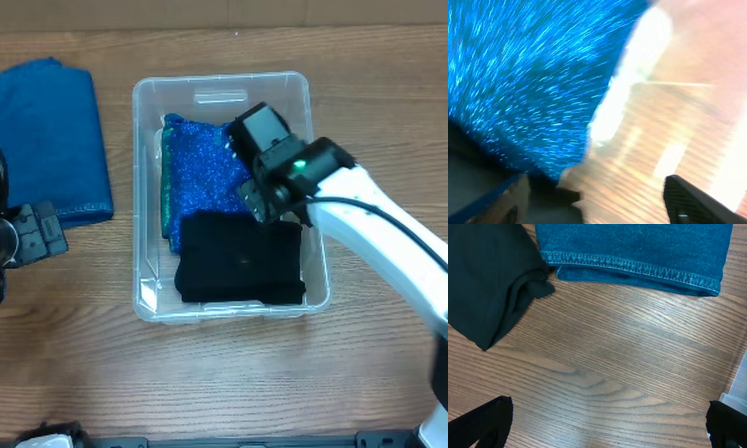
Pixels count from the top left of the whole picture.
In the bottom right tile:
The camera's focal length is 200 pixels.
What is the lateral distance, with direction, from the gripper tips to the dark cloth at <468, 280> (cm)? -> left: 15.4
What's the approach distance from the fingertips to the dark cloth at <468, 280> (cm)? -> 15.3
